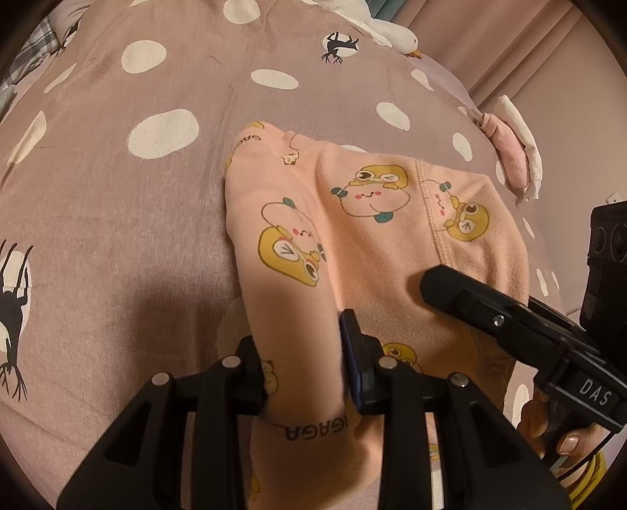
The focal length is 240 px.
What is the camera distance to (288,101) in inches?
9.43

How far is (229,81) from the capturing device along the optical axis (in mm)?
219

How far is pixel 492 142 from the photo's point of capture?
1.436 feet

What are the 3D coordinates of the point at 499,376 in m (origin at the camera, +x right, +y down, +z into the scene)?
(0.086, 0.056, 0.077)

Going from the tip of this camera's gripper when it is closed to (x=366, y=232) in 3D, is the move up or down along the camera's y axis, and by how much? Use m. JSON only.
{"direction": "up", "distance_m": 0.047}

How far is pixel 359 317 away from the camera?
0.375ft

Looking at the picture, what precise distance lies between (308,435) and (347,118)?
0.321 meters

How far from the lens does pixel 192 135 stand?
163 mm

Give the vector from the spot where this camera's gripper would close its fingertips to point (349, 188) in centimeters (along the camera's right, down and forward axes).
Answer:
(2.1, -7.4, 0.4)

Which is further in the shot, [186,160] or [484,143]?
[484,143]

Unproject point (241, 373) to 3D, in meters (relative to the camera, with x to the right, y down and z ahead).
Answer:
(-0.025, 0.040, 0.073)

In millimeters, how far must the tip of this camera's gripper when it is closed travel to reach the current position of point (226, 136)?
162

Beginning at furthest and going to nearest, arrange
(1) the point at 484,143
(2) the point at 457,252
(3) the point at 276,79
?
(1) the point at 484,143 > (3) the point at 276,79 > (2) the point at 457,252

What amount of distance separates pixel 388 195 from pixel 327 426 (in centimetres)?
11.5

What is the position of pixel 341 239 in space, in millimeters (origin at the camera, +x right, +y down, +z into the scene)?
(14, -10, 126)

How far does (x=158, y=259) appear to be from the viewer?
0.114 metres

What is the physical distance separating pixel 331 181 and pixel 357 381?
109mm

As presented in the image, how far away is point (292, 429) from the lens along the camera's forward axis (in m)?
0.067

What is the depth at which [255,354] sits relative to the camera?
82 millimetres

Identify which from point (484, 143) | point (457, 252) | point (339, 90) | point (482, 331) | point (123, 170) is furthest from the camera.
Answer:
point (484, 143)

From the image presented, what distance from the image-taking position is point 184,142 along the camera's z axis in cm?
15.6

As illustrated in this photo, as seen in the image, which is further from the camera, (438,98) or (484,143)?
(484,143)

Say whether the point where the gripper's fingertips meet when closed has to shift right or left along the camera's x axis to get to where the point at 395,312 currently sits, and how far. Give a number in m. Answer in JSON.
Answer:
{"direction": "right", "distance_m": 0.038}

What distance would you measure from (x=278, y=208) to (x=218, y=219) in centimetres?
5.3

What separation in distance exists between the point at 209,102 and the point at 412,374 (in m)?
0.267

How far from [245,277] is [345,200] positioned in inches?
2.78

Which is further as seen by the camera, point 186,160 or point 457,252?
point 186,160
